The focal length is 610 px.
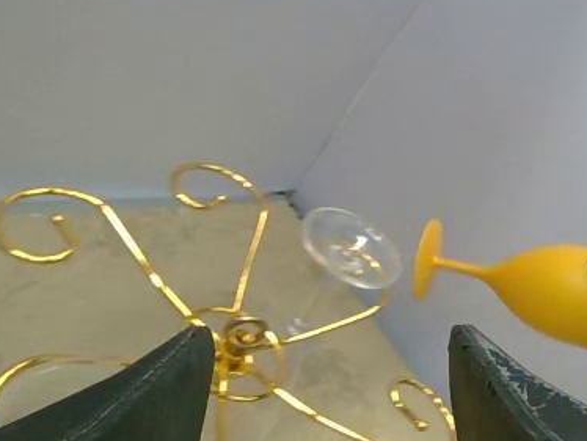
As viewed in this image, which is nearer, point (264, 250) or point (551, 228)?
point (551, 228)

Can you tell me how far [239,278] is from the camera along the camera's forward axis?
0.841 m

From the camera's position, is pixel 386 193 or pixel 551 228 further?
pixel 386 193

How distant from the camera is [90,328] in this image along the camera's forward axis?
673 millimetres

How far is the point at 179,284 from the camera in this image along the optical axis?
0.781 m

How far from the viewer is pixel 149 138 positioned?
81.5cm

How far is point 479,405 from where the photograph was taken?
10.7cm

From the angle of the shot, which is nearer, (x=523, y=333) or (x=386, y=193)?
(x=523, y=333)

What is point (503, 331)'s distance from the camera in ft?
2.677

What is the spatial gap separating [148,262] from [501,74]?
1.714 feet

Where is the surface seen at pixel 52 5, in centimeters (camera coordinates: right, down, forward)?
(-22.8, -20.5, 61.5)

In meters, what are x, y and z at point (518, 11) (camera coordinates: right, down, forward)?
(0.297, -0.276, 0.782)

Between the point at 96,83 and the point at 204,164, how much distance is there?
0.745 ft

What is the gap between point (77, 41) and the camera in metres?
0.658

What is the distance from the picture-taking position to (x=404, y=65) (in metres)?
0.916

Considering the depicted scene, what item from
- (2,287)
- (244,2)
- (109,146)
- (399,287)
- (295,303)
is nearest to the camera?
(2,287)

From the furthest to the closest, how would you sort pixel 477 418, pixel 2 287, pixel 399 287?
pixel 399 287 → pixel 2 287 → pixel 477 418

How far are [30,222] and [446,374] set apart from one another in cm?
58.6

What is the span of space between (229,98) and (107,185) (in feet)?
0.651

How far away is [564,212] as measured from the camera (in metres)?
0.753

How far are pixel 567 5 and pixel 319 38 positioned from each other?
12.77 inches

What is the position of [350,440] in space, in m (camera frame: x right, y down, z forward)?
(0.070, 0.265, 0.727)

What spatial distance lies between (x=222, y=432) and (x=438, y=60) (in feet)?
1.909
